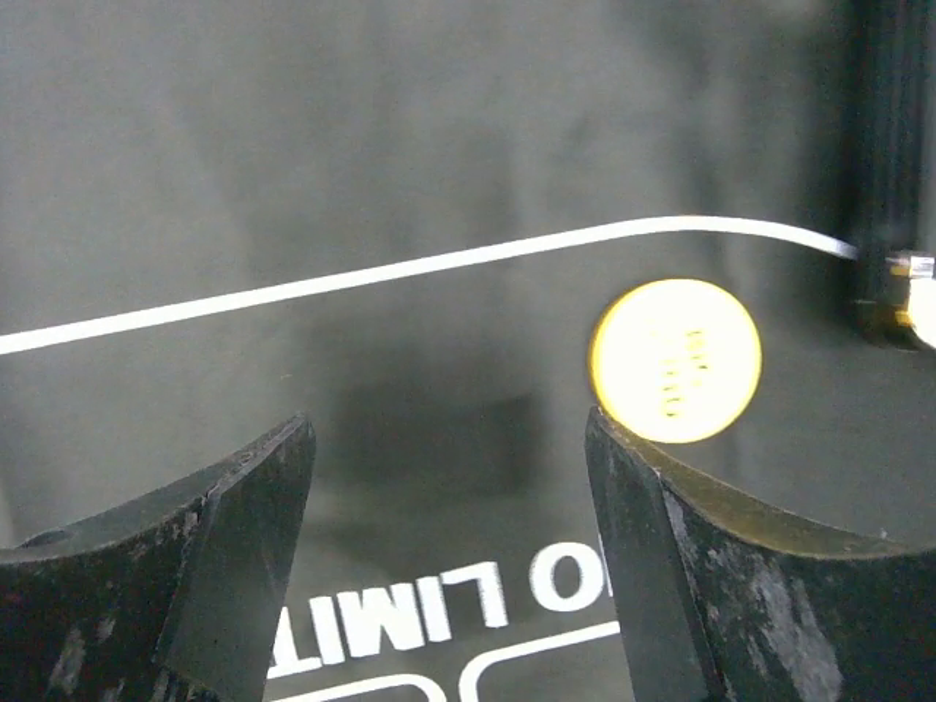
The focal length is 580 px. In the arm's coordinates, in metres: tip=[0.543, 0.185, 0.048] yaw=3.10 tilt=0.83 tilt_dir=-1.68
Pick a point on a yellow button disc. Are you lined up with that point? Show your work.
Yellow button disc: pixel (676, 360)
Where the gripper would land if lowered straight down: (445, 415)
Gap right in the picture ≈ 0.072 m
Gap up in the picture ≈ 0.016 m
Picture right, in the arm's axes = (cos(yaw), sin(yaw)) = (cos(3.10), sin(3.10)) = (-0.999, 0.042)
Picture up, in the arm's axes = (-sin(yaw), cos(yaw)) = (-0.042, -0.999)
Move = gap right × picture right + gap up × picture up = 0.072 × (-0.999, 0.042) + 0.016 × (-0.042, -0.999) = (-0.073, -0.013) m
New position = tip + move = (0.543, 0.185) + (-0.073, -0.013) = (0.470, 0.172) m
Distance to move = √((-0.073)² + (-0.013)²) = 0.074 m
Lined up (within 0.02 m)? 0.074 ≥ 0.02, so no
